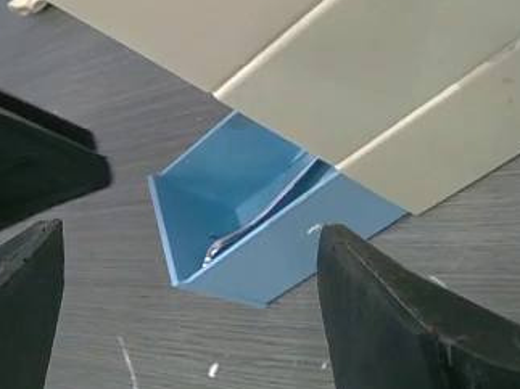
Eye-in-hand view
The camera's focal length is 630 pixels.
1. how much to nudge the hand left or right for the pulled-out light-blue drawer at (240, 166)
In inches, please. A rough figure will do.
1 to the right
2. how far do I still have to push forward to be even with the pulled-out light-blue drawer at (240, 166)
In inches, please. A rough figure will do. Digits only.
6
